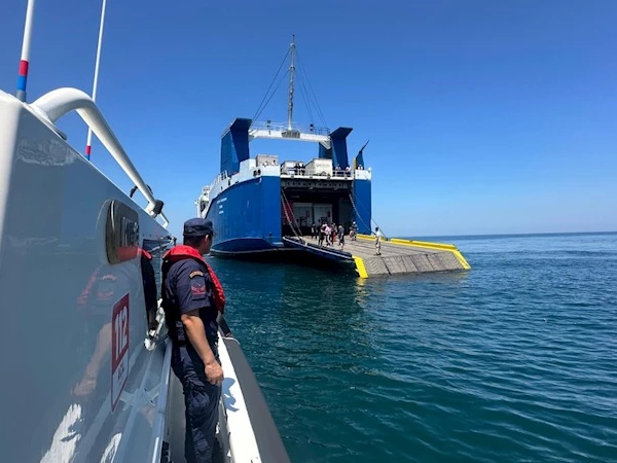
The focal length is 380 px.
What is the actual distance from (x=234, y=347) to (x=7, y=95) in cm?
348

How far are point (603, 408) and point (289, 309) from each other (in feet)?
22.0

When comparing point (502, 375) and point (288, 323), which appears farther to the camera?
point (288, 323)

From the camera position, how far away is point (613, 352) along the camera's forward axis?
22.2ft

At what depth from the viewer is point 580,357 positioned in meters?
6.48

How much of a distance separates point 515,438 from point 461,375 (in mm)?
1614

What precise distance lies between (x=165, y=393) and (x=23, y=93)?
6.37 ft

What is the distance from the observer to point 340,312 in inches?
375

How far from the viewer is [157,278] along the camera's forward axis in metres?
4.09

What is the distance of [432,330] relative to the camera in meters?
7.81

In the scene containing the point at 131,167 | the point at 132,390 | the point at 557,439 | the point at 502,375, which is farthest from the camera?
the point at 502,375

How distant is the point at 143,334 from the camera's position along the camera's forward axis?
286 cm

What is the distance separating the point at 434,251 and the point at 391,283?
486cm

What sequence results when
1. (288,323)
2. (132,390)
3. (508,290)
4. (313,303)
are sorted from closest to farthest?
1. (132,390)
2. (288,323)
3. (313,303)
4. (508,290)

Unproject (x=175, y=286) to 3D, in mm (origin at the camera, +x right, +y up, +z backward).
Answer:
(-813, -334, -2276)

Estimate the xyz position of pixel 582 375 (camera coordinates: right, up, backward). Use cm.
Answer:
(399, -209, -571)

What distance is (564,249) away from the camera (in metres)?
41.8

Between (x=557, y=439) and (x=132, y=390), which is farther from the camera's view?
(x=557, y=439)

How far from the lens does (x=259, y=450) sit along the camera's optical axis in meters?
2.10

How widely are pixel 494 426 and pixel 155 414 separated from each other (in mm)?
3603

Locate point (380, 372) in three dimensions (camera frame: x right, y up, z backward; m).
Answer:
(1.05, -2.06, -5.58)

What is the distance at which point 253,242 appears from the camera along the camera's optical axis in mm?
20412

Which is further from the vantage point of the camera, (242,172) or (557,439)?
(242,172)
